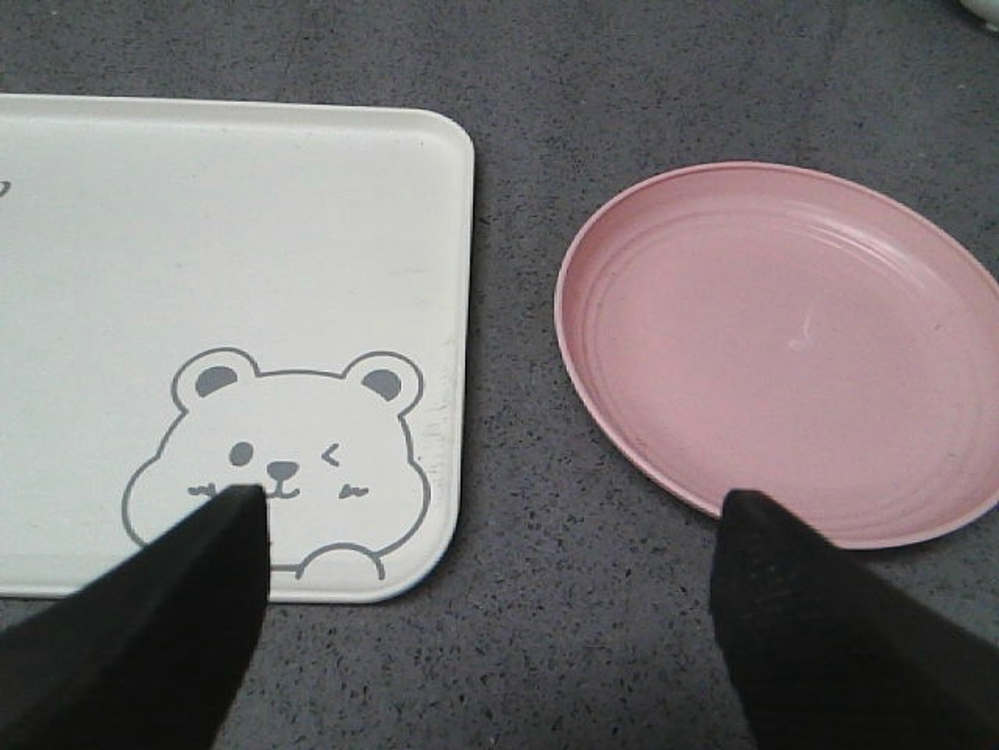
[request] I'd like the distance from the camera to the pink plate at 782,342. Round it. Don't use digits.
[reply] thirty-five centimetres
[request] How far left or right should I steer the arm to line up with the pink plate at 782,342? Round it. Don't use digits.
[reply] thirteen centimetres to the right
